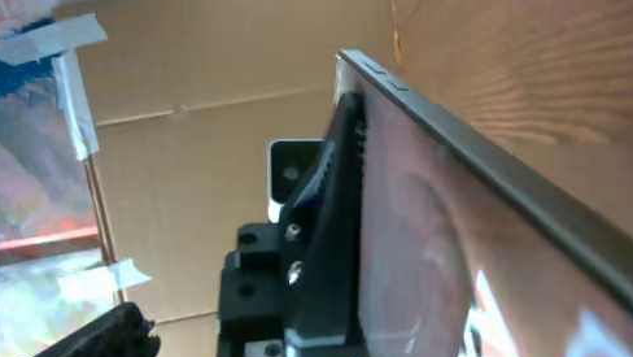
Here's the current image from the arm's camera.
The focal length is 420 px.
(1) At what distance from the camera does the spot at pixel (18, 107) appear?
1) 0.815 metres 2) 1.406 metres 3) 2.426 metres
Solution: 1)
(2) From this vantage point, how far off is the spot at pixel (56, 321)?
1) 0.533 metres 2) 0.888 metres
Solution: 2)
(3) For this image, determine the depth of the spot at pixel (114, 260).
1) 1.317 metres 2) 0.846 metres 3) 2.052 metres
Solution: 2)
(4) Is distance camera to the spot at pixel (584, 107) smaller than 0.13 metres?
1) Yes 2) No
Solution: 2)
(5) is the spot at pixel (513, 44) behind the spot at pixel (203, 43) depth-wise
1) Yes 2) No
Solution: 2)
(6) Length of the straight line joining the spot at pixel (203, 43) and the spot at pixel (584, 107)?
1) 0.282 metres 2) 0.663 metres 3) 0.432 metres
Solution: 2)
